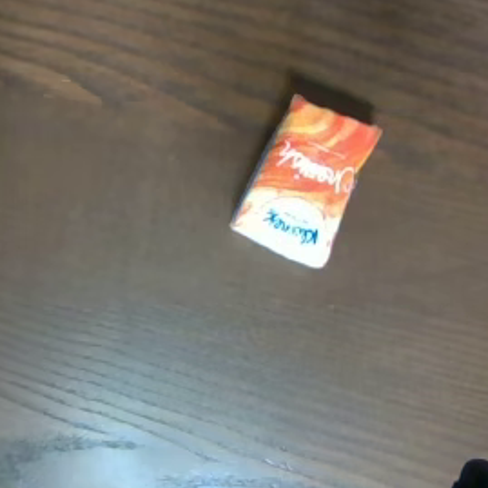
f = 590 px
How much jaw opening does the orange tissue packet require in metres?
0.05
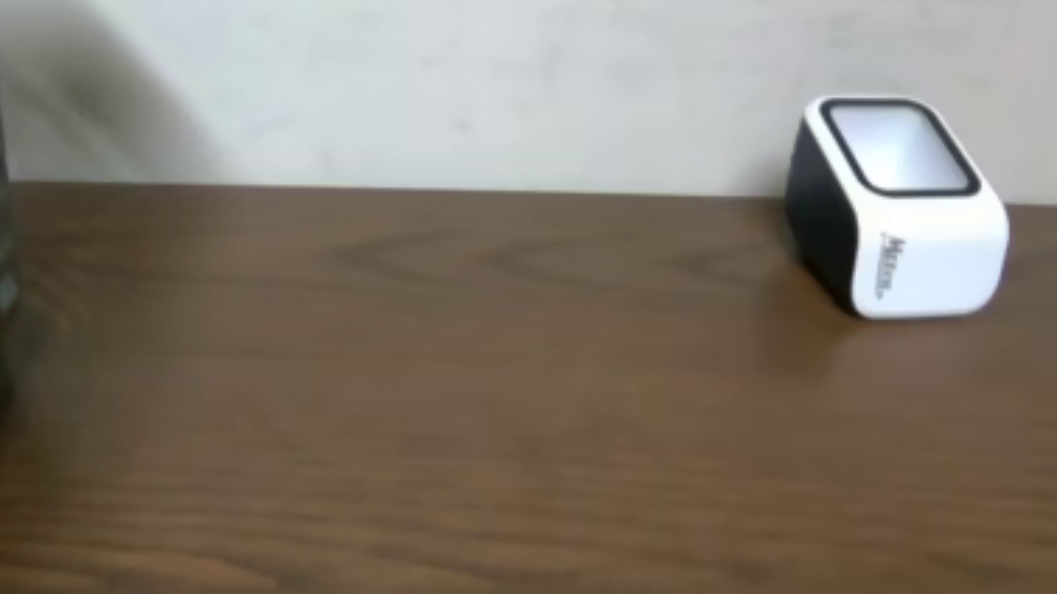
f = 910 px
How much jaw opening does the scanner require in metres?
0.12
